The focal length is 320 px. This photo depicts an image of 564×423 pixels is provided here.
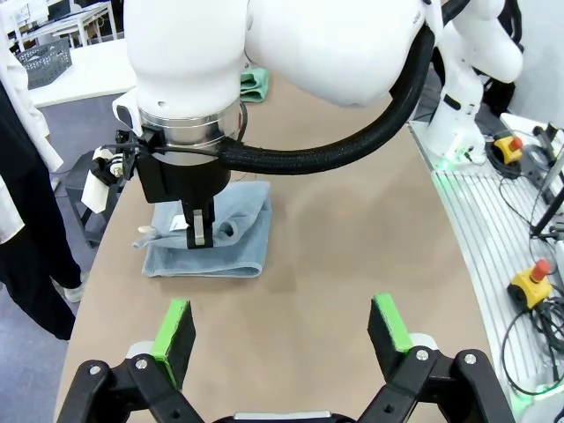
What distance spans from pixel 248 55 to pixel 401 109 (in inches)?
4.62

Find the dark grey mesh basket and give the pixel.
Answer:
(45, 60)

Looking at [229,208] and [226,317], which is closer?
[226,317]

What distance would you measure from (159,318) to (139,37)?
34.5 cm

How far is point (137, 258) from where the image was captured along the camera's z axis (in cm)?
45.7

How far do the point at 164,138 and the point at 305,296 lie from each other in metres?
0.285

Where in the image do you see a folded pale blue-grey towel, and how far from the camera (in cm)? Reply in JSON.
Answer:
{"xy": [237, 246], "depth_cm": 46.9}

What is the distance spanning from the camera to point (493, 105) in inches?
101.76

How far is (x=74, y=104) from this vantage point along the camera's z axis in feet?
8.336

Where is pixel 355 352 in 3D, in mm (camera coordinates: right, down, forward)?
(96, 170, 375)

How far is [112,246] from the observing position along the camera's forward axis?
47.1 centimetres

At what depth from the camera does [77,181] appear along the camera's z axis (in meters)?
1.259

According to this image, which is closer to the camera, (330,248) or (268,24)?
(268,24)

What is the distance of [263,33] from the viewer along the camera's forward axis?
0.622ft

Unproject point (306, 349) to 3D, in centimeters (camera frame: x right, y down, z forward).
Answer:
(3.3, 16.4, 37.7)

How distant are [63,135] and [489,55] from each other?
9.360 feet

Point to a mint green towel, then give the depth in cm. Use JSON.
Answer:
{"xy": [256, 84], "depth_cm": 73.6}

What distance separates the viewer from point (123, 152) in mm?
272

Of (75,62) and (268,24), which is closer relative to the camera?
(268,24)

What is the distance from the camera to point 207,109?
0.725 feet
